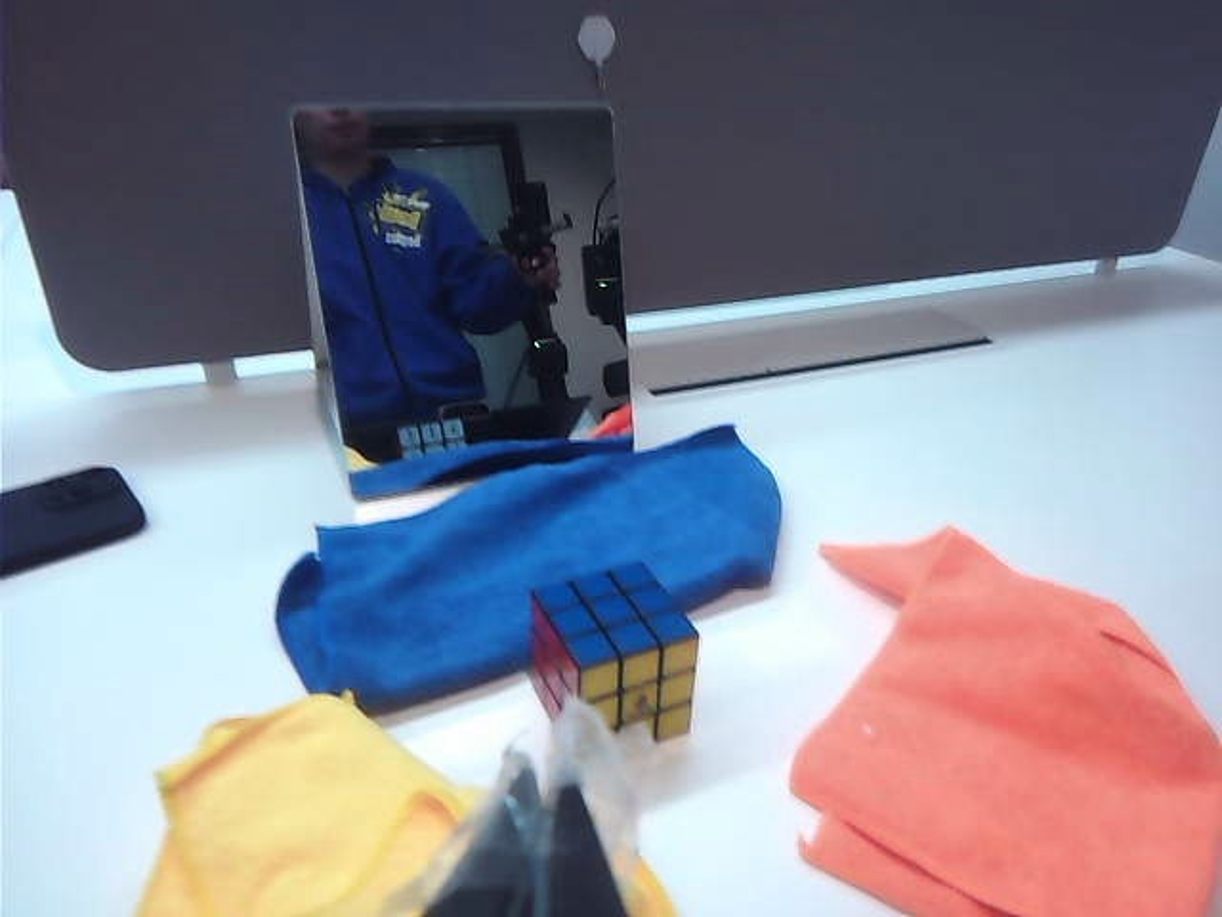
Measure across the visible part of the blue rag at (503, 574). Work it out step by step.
Physical size ≈ 29.9 cm
Edges: (283, 640), (778, 494)
Size in the image = √((778 − 283)² + (640 − 494)²) = 516 px
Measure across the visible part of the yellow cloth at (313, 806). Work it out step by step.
Physical size ≈ 11.3 cm
Edges: (165, 806), (470, 806)
Size in the image = 470 − 165 = 305 px
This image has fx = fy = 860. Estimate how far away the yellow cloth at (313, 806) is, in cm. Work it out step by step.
Depth = focal length × physical size ÷ size in the image = 860 × 11.3 ÷ 305 = 31.9 cm
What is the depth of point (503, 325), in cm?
57.3
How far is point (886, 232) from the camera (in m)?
0.895
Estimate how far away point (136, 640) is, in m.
0.435
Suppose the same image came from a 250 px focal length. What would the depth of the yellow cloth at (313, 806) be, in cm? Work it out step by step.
Depth = focal length × physical size ÷ size in the image = 250 × 11.3 ÷ 305 = 9.3 cm
